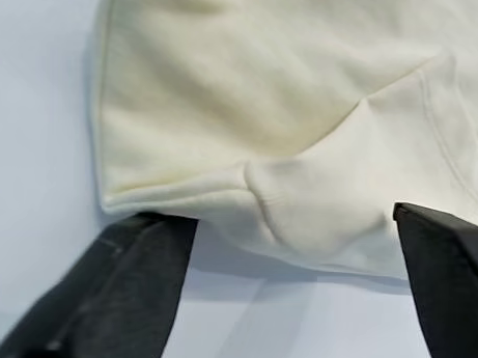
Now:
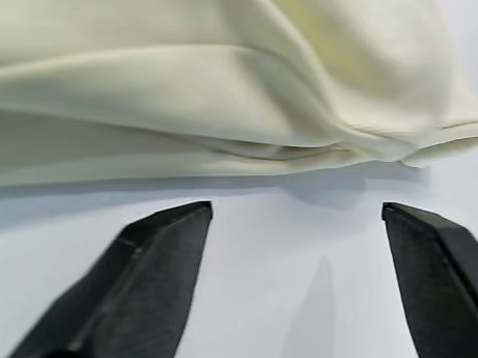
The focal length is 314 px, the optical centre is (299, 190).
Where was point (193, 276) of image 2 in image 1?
on the gripper
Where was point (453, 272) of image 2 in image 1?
on the gripper
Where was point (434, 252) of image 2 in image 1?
on the gripper
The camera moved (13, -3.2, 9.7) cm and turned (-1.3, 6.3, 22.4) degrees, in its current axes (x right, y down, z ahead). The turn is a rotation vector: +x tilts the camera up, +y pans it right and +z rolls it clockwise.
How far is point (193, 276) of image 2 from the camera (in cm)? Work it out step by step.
In image 1: it moves with the camera, so can't triangulate
Depth: about 8.9 cm
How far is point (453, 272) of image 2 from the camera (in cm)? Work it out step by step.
In image 1: it moves with the camera, so can't triangulate
Depth: about 6.1 cm
